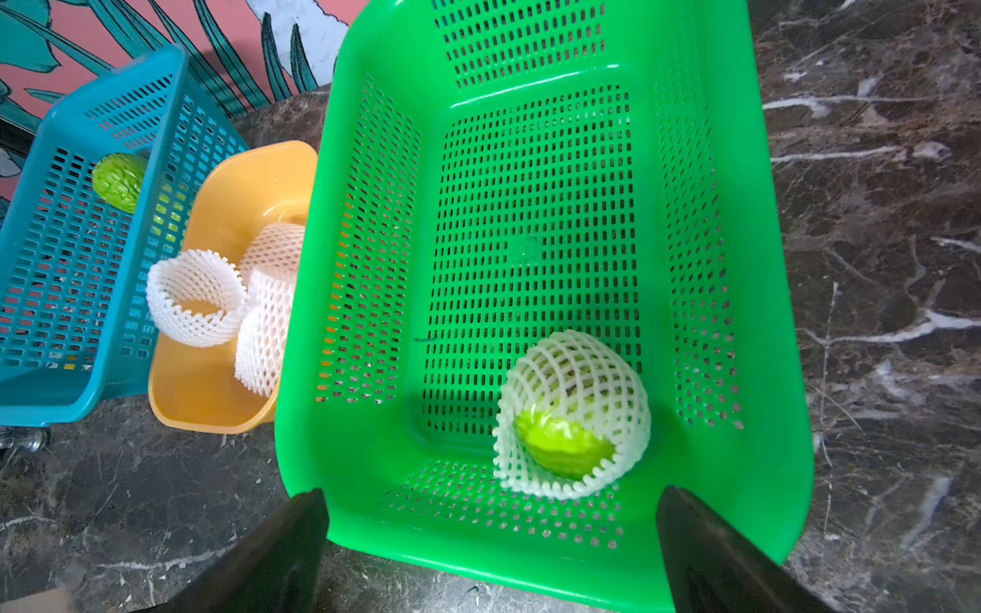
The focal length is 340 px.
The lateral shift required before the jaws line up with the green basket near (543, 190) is 46 mm right.
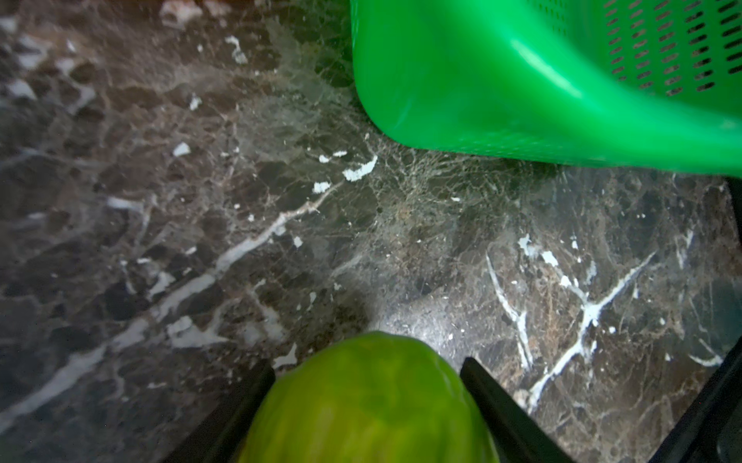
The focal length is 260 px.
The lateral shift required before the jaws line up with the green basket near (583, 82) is 42 mm right.
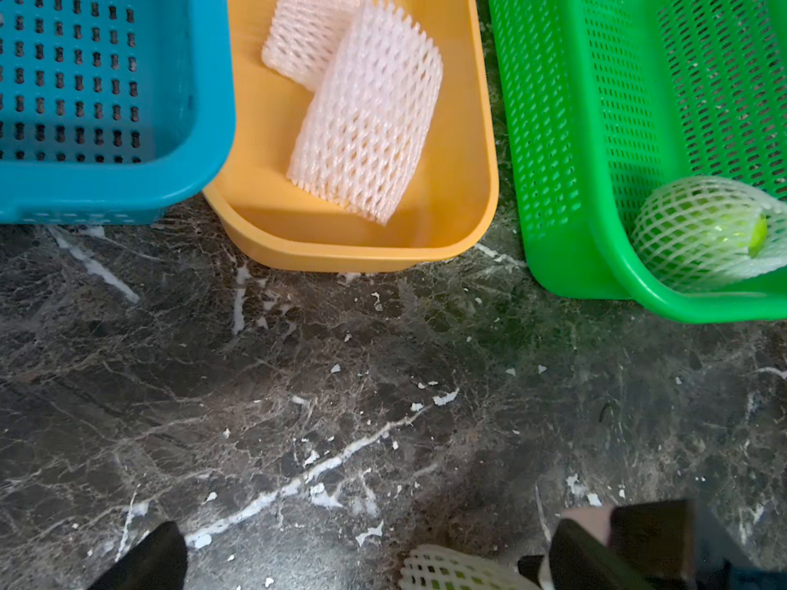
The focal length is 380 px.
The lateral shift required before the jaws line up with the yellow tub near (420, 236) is 39 mm right.
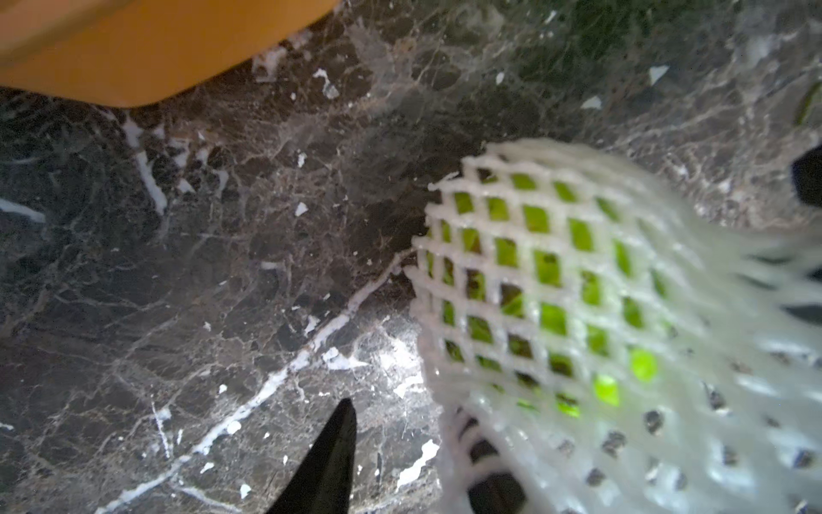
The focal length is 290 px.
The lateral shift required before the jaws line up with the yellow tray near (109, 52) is 78 mm left.
